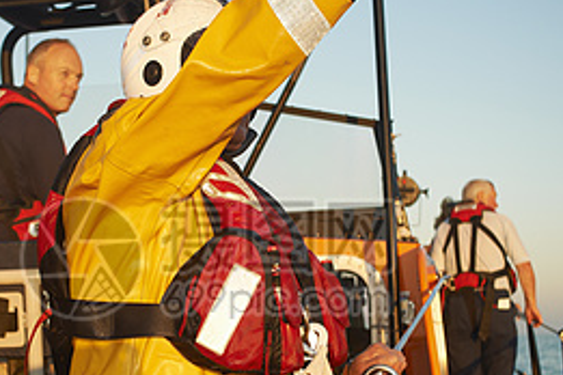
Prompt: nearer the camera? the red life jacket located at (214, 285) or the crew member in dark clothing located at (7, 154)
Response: red life jacket

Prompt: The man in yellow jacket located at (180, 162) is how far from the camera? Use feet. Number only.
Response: 5.6

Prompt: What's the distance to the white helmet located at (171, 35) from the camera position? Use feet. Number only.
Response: 6.6

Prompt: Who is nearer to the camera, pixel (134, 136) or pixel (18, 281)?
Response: pixel (134, 136)

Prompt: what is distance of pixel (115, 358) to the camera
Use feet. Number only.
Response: 6.0

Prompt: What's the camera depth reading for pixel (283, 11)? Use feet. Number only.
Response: 5.1

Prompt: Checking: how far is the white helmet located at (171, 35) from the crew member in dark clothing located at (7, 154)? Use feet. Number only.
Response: 4.3

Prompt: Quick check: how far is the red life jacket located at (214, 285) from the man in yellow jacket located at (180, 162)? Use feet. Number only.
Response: 0.7

